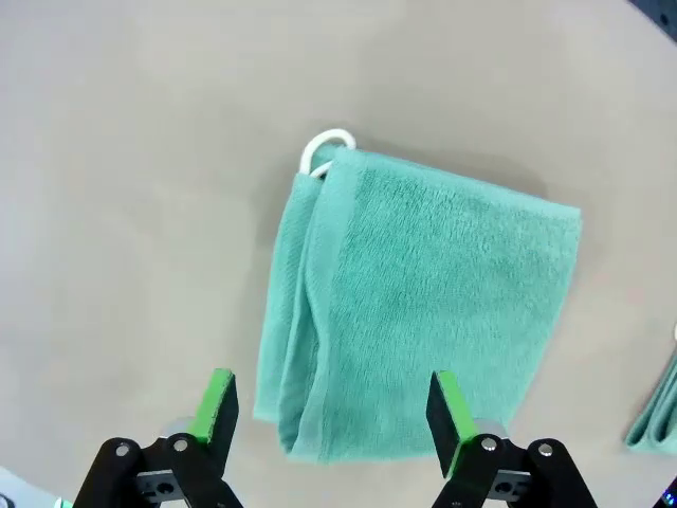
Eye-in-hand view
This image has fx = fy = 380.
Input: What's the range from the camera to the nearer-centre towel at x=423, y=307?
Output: around 21.3 centimeters
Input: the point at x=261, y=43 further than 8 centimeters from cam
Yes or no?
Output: yes
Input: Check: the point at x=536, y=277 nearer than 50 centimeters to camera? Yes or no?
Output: yes
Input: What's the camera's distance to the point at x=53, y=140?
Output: around 18.6 centimeters
